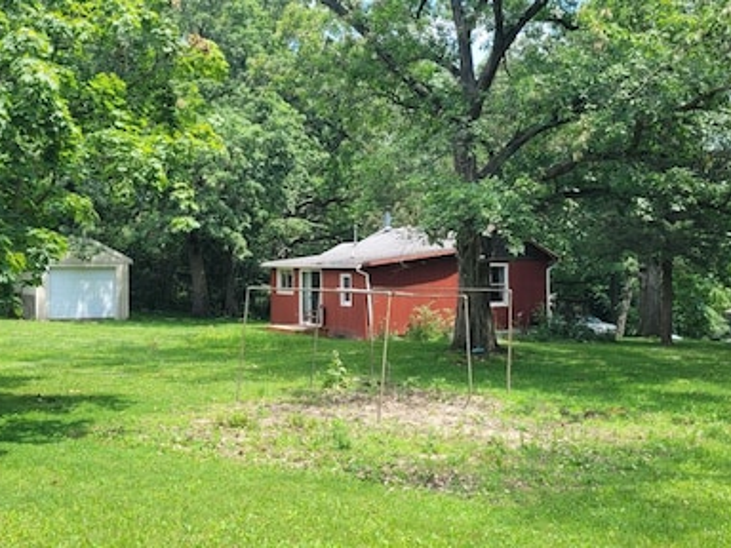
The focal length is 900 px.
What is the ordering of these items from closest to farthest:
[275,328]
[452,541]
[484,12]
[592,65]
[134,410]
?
1. [452,541]
2. [134,410]
3. [592,65]
4. [484,12]
5. [275,328]

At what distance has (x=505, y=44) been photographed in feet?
64.3

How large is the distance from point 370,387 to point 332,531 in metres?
7.74

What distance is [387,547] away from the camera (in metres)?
6.19

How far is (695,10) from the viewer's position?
1529 cm

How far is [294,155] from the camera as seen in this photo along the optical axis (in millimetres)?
34364

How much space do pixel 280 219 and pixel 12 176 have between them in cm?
2507

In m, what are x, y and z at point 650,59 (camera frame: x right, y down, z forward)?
(4.65, -3.51, 15.16)

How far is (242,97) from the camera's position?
36439 millimetres

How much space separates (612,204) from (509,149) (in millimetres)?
3113

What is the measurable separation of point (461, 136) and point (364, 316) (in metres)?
9.74

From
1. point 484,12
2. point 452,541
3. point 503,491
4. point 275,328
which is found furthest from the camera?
point 275,328

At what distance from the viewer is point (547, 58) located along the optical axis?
736 inches

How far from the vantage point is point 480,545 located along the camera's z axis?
626cm

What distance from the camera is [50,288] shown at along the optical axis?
115 feet

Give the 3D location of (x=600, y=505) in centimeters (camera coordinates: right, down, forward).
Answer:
(190, 188, 749)

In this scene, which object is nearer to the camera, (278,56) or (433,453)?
(433,453)

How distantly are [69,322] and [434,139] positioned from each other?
20950 millimetres

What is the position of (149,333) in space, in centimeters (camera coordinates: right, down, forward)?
(-664, 184, 2744)

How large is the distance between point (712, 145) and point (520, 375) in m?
5.35

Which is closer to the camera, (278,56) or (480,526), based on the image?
(480,526)

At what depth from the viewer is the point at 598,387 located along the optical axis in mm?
15325

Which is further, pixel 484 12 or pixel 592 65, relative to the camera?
pixel 484 12
